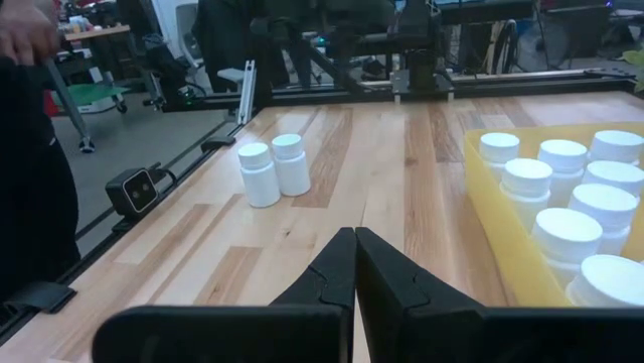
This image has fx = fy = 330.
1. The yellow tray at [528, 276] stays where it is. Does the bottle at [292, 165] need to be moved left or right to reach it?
right
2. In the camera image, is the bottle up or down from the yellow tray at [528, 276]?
up
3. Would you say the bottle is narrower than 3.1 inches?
yes
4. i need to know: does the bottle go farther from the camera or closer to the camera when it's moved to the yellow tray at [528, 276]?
closer
